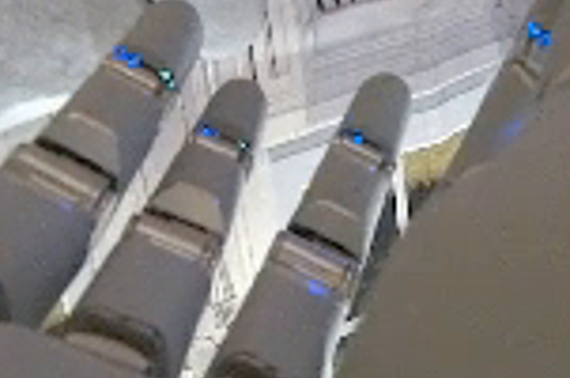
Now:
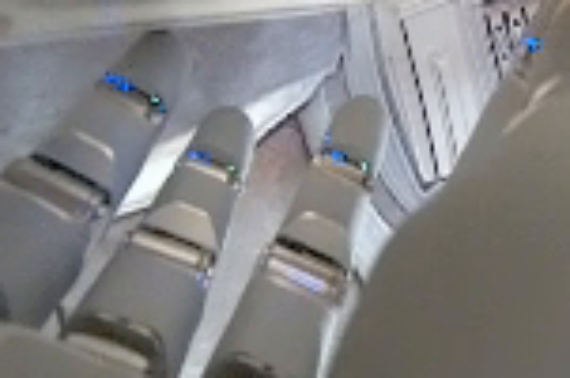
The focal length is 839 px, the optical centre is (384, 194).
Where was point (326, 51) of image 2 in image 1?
out of view
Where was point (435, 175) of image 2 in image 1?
out of view
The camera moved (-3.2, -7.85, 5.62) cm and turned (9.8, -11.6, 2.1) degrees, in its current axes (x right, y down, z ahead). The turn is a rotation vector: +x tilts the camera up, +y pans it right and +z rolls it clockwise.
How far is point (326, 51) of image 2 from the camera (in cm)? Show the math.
Same point in image 1: out of view, so can't triangulate
Estimated depth ≈ 50.0 cm
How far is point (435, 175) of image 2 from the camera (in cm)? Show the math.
Same point in image 1: out of view, so can't triangulate
Estimated depth ≈ 53.6 cm
